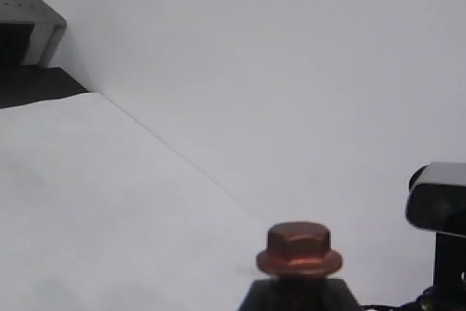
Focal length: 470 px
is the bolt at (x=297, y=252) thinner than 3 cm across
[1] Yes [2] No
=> 1
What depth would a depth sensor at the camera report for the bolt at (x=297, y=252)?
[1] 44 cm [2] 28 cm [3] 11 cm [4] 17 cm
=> 3
